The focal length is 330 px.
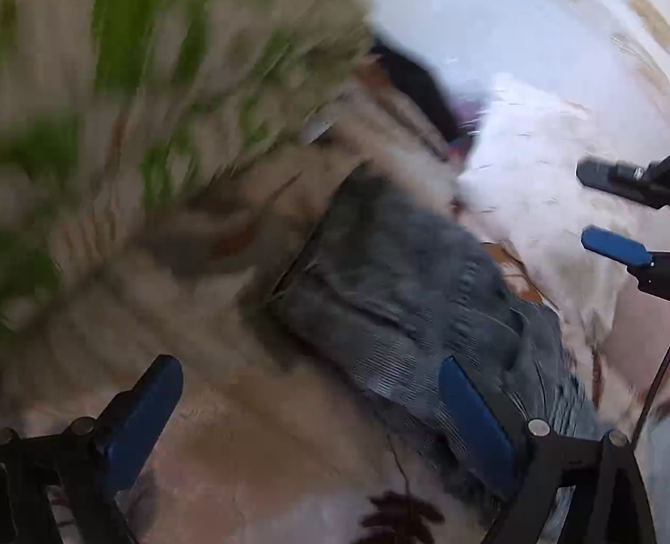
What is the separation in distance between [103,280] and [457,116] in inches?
20.82

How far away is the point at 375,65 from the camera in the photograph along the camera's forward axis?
41.4 cm

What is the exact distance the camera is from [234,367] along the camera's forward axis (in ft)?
0.48

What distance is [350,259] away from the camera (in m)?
0.18

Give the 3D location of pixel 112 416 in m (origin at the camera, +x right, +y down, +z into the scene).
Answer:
(-0.060, 0.041, 0.068)

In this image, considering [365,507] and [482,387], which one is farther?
[365,507]

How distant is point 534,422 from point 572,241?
0.41 meters

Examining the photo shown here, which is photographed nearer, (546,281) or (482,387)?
(482,387)

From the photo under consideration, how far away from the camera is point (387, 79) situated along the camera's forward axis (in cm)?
41.4

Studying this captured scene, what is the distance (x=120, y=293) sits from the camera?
5.28 inches

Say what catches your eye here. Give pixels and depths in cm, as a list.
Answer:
- bedspread (230, 473): 11.4 cm
- jeans (420, 293): 18.1 cm

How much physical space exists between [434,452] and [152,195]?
0.21m

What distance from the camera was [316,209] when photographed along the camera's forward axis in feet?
0.83

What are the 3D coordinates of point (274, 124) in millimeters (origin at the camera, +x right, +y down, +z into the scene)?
(-47, -120, 241)

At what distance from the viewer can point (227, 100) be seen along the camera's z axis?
17.2 centimetres

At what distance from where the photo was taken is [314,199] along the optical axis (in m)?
0.26

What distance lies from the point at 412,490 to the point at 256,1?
0.868 feet

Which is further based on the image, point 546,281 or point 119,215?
point 546,281
